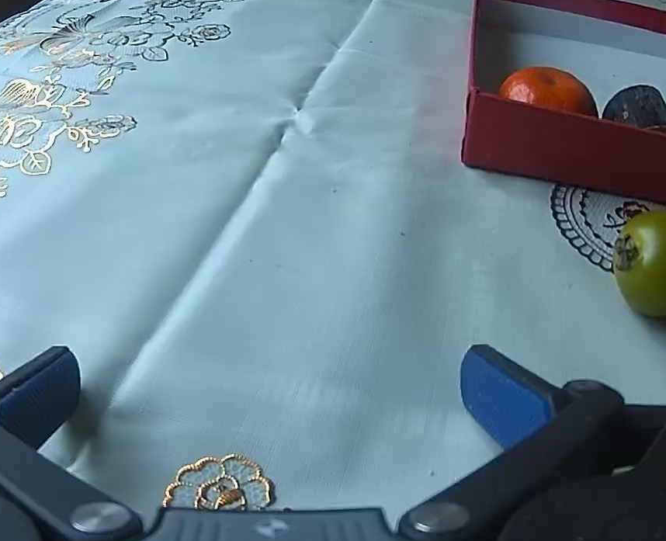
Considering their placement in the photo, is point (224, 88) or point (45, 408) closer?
point (45, 408)

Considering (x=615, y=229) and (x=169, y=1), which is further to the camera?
(x=169, y=1)

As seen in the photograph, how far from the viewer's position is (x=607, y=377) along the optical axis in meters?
0.159

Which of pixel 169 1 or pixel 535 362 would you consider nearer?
pixel 535 362

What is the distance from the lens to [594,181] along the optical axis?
22.3 cm

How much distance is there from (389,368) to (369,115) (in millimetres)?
143

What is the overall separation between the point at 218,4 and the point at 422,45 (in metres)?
0.160

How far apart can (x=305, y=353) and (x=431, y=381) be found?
0.120 feet

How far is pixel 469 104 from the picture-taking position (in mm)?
219

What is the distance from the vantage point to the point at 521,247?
201 millimetres

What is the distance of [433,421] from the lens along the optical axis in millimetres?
149

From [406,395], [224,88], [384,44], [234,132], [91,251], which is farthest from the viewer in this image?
[384,44]

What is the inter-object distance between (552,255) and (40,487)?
7.07 inches

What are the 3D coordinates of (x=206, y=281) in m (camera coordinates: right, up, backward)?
(-0.041, -0.004, -0.184)

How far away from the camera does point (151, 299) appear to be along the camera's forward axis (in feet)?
0.584

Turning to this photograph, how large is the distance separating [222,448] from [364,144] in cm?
15.0

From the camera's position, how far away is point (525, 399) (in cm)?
11.3

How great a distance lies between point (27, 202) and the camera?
212 mm

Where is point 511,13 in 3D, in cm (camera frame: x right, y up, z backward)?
(12.4, 16.8, -34.8)

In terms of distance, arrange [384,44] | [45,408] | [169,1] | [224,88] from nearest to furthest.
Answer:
[45,408] → [224,88] → [384,44] → [169,1]

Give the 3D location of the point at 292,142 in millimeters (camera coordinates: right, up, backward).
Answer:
(-17, 55, -247)

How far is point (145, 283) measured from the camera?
183 mm

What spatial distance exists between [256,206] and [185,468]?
108mm
